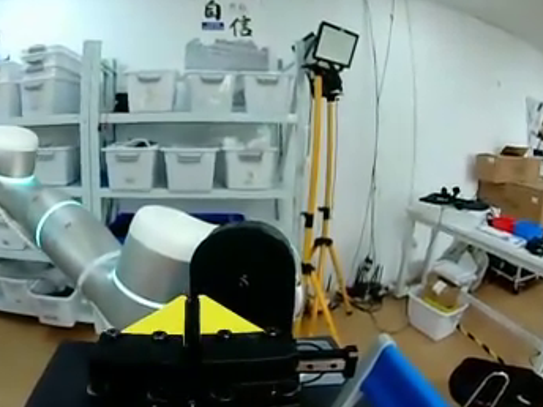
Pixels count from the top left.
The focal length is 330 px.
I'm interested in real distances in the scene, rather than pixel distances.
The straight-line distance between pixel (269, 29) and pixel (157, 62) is 3 feet.
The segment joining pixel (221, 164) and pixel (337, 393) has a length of 5 feet.
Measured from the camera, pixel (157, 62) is 7 feet away.
